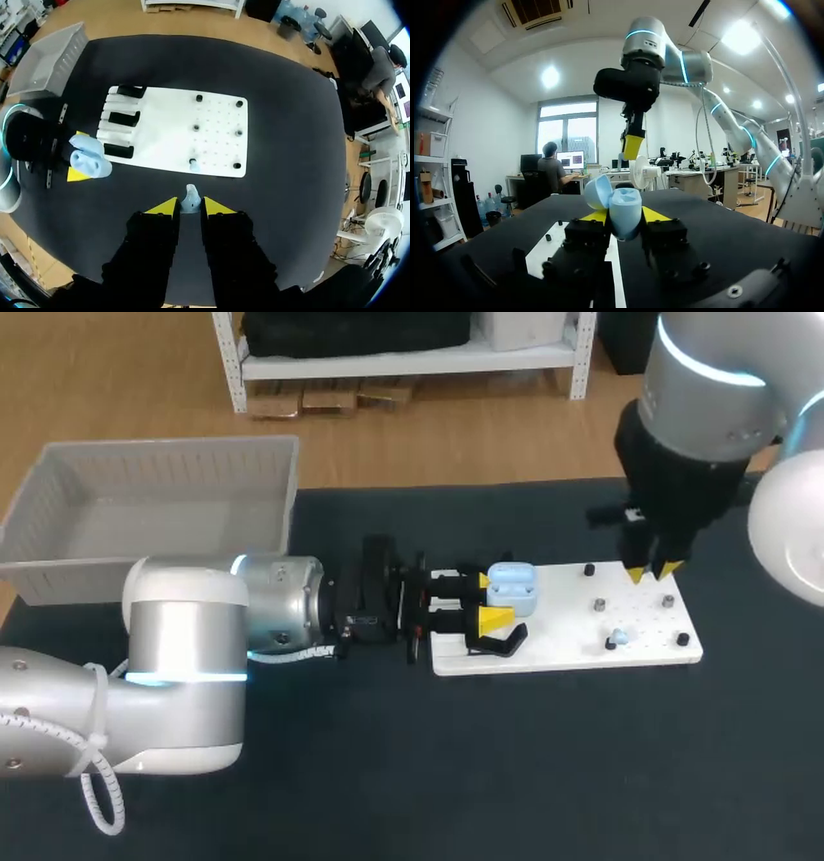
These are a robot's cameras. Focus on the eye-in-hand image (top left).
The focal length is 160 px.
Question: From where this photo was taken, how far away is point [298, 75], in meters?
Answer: 0.340 m

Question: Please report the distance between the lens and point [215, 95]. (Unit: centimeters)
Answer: 29.4 cm

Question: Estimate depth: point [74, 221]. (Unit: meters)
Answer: 0.227 m

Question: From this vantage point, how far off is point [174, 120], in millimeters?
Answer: 278 mm

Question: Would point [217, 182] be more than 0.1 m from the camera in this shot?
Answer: yes

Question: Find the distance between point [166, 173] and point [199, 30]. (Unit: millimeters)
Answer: 1548 mm

